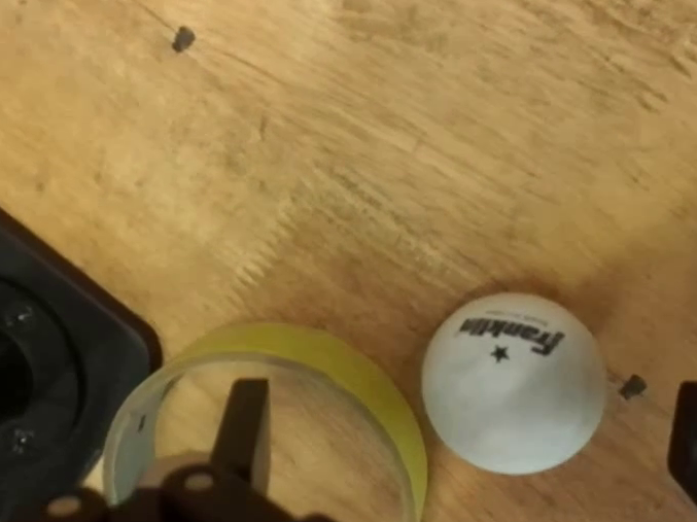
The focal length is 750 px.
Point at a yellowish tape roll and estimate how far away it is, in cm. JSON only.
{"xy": [303, 348], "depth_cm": 18.6}
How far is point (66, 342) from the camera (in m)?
0.204
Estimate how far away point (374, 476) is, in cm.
20.6
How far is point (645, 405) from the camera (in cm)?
18.4
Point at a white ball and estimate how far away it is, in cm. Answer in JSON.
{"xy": [514, 382], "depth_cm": 15.2}
